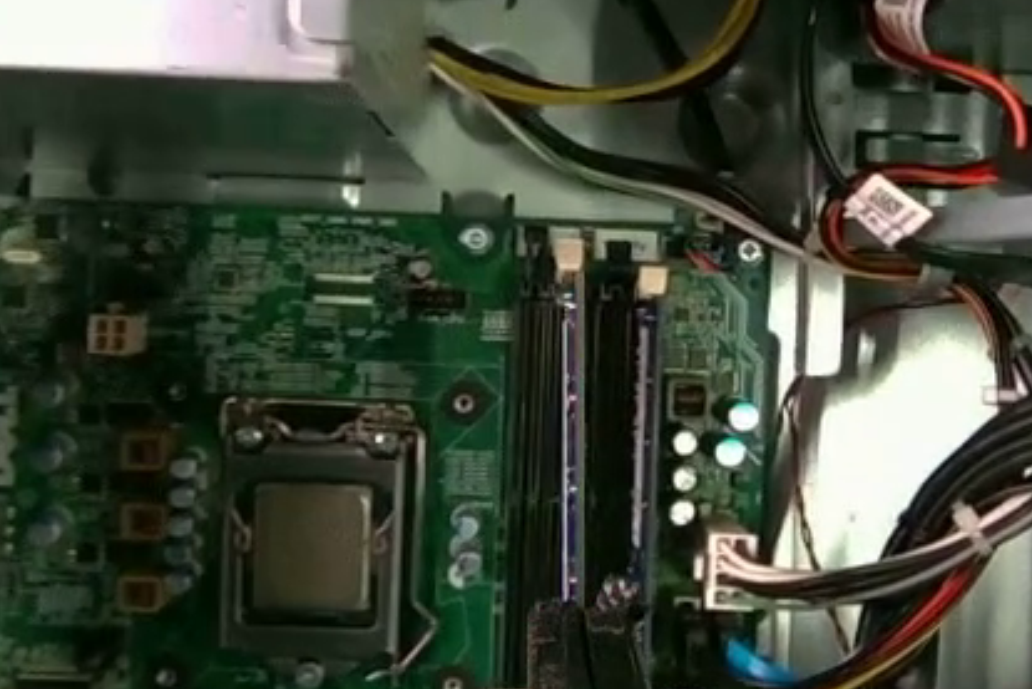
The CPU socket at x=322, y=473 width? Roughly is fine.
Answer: Looks like 5 cm.
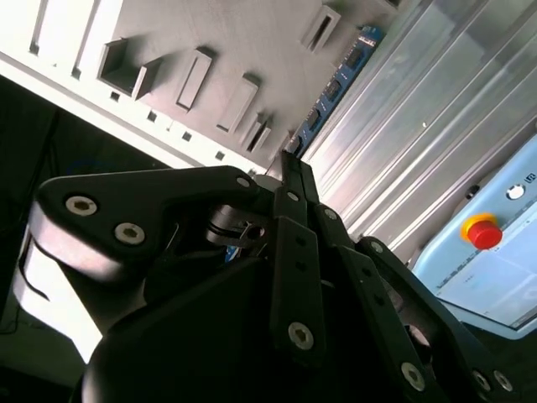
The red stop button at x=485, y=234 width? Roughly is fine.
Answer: Looks like 3 cm.
